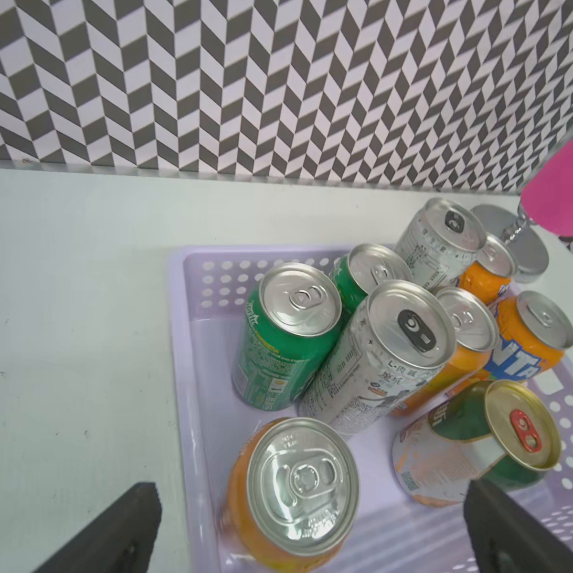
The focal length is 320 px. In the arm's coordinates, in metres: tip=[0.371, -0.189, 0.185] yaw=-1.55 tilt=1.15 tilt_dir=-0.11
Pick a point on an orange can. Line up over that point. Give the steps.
Orange can: at (292, 482)
Spot straight below the gripper: (259, 519)
Error right in the picture ≈ 0.013 m
Error up in the picture ≈ 0.014 m
Picture right, in the arm's axes = (cos(yaw), sin(yaw)) = (cos(-1.55), sin(-1.55)) = (0.021, -1.000)
Picture up, in the arm's axes = (-sin(yaw), cos(yaw)) = (1.000, 0.021)
Move = error right · picture right + error up · picture up = 0.013 · (0.021, -1.000) + 0.014 · (1.000, 0.021) = (0.014, -0.013) m
Target = tip + move = (0.371, -0.189) + (0.014, -0.013) = (0.385, -0.202) m
Length of the move = √(0.014² + (-0.013)²) = 0.019 m
Lined up before moving (within 0.02 m)? 0.019 < 0.02, so yes
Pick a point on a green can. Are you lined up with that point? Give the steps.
Green can: at (290, 337)
Spot straight below the gripper: (259, 519)
Error right in the picture ≈ 0.012 m
Error up in the picture ≈ 0.089 m
Picture right, in the arm's axes = (cos(yaw), sin(yaw)) = (cos(-1.55), sin(-1.55)) = (0.021, -1.000)
Picture up, in the arm's axes = (-sin(yaw), cos(yaw)) = (1.000, 0.021)
Move = error right · picture right + error up · picture up = 0.012 · (0.021, -1.000) + 0.089 · (1.000, 0.021) = (0.089, -0.010) m
Target = tip + move = (0.371, -0.189) + (0.089, -0.010) = (0.460, -0.199) m
Length of the move = √(0.089² + (-0.010)²) = 0.090 m
Lined up (within 0.02 m)? 0.090 ≥ 0.02, so no
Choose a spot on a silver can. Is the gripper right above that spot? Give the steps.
Silver can: at (395, 347)
Spot straight below the gripper: (259, 519)
Error right in the picture ≈ 0.064 m
Error up in the picture ≈ 0.075 m
Picture right, in the arm's axes = (cos(yaw), sin(yaw)) = (cos(-1.55), sin(-1.55)) = (0.021, -1.000)
Picture up, in the arm's axes = (-sin(yaw), cos(yaw)) = (1.000, 0.021)
Move = error right · picture right + error up · picture up = 0.064 · (0.021, -1.000) + 0.075 · (1.000, 0.021) = (0.076, -0.062) m
Target = tip + move = (0.371, -0.189) + (0.076, -0.062) = (0.447, -0.251) m
Length of the move = √(0.076² + (-0.062)²) = 0.098 m
Lined up (within 0.02 m)? 0.098 ≥ 0.02, so no
